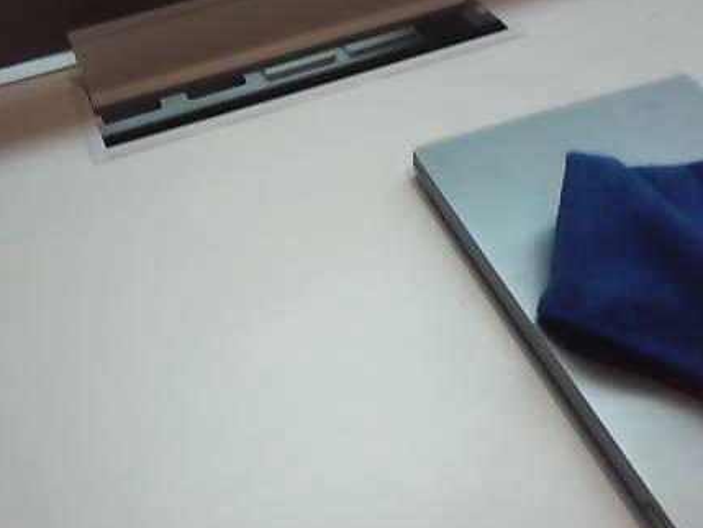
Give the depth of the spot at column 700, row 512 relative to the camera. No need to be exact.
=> 0.36 m
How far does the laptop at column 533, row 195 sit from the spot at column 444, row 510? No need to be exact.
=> 0.23 m
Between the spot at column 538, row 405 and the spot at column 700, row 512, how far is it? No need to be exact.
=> 0.10 m
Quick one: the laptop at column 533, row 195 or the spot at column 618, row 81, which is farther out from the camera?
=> the spot at column 618, row 81
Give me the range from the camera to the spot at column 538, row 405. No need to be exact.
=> 0.43 m
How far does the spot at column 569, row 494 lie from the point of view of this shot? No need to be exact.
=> 0.39 m
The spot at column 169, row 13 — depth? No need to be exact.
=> 0.68 m
